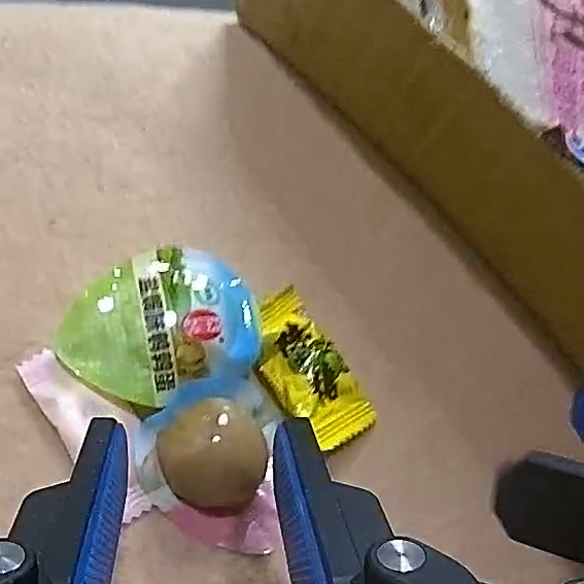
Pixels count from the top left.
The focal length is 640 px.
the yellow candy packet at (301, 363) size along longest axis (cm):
4.5
